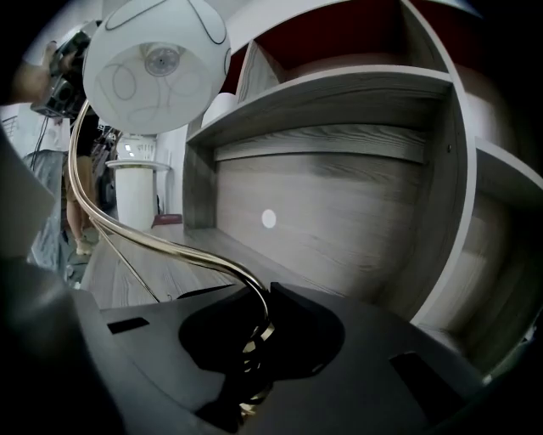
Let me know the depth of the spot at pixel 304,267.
approx. 28.4 centimeters

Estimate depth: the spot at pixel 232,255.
approx. 35.1 centimeters

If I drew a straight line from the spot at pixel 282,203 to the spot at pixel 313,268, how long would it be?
approx. 16.7 centimeters

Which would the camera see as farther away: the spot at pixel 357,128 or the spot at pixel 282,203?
the spot at pixel 282,203

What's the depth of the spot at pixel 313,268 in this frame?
approx. 26.9 centimeters

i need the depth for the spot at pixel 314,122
approx. 20.6 centimeters

